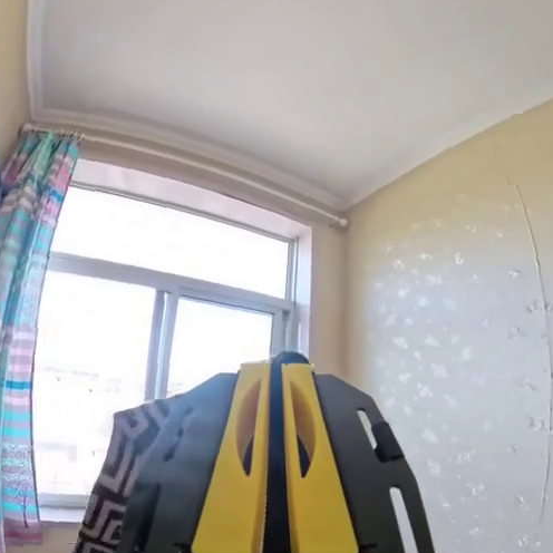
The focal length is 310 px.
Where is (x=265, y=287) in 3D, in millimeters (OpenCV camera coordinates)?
(-77, 75, 2284)

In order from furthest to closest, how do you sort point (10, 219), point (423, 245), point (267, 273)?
point (267, 273) → point (423, 245) → point (10, 219)

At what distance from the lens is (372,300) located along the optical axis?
1944 millimetres

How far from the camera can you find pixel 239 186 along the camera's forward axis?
212.7 cm

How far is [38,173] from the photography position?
4.357 feet

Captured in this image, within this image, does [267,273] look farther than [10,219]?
Yes

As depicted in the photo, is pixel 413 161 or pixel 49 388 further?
pixel 413 161

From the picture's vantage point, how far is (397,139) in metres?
1.789

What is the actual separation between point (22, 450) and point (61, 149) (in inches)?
61.10

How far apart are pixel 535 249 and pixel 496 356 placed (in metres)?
0.504

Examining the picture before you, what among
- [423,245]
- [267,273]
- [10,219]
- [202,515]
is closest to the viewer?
[202,515]

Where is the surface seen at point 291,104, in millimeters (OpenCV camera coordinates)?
(85, -994, 1700)

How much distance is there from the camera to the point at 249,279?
224.7cm

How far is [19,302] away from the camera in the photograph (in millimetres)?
1113

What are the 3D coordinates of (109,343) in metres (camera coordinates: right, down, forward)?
(-0.958, 0.337, 1.602)

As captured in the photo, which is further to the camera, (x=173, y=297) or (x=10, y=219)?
(x=173, y=297)

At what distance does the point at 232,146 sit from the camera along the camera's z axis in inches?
81.23

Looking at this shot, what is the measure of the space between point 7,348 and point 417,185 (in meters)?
2.338

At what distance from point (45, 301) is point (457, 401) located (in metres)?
2.257

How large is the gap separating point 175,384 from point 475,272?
173.0 centimetres

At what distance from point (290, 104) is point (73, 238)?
4.946 feet

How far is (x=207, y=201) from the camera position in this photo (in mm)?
2149

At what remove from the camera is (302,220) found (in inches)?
90.84
